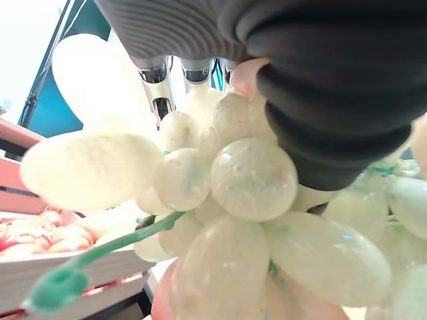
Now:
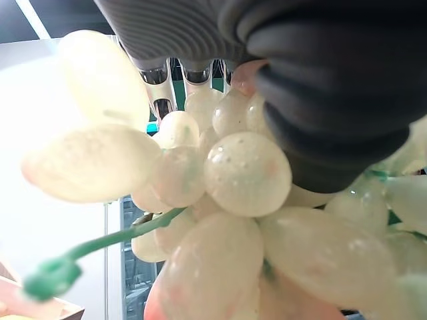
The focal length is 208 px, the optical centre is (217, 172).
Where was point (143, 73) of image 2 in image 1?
on the gripper
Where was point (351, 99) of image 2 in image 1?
on the gripper
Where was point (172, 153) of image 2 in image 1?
moved
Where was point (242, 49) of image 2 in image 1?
on the gripper
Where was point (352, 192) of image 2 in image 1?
moved
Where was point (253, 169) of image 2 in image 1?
moved
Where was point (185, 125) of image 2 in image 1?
moved
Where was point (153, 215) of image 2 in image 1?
on the gripper
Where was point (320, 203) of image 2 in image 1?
moved
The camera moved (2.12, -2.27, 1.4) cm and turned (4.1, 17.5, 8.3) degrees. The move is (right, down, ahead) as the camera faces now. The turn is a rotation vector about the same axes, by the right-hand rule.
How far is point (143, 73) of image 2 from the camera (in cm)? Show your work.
Same point in image 1: it moves with the camera, so can't triangulate
Estimated depth: about 10.0 cm
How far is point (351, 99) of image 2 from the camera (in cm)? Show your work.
Same point in image 1: it moves with the camera, so can't triangulate
Estimated depth: about 4.9 cm
